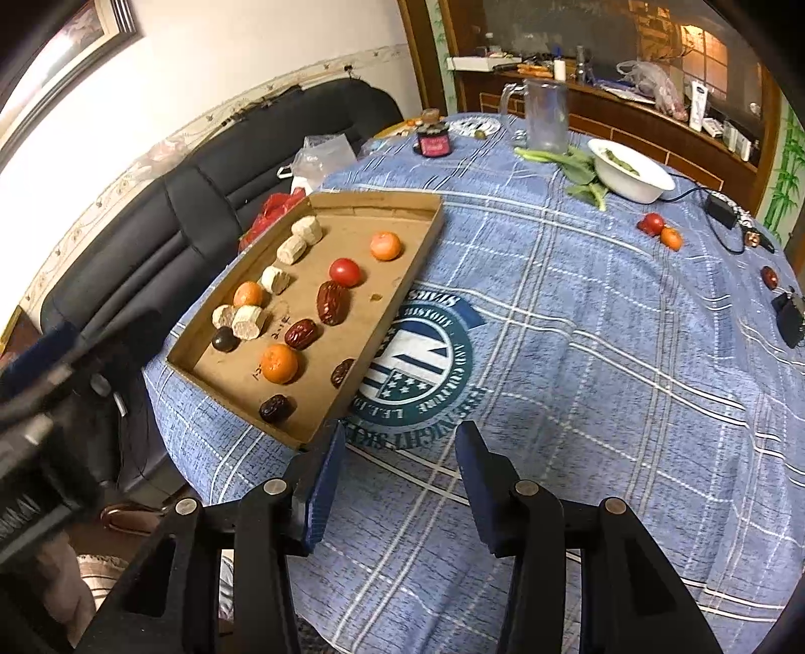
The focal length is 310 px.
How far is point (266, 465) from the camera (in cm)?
21.9
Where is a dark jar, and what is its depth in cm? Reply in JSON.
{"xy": [433, 141], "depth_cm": 44.7}
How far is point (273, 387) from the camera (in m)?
0.259
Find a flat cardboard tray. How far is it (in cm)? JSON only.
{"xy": [428, 236], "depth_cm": 30.3}
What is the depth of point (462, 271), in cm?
30.3
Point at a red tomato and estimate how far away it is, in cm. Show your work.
Position in the image: (345, 271)
Edge pixels: (331, 264), (363, 280)
Apparent size = √((363 − 331)² + (280 − 264)²) = 36 px
Real size ≈ 3.6 cm
Distance = focal length × real size ÷ apparent size = 310 × 3.6 ÷ 36 = 31.0 cm
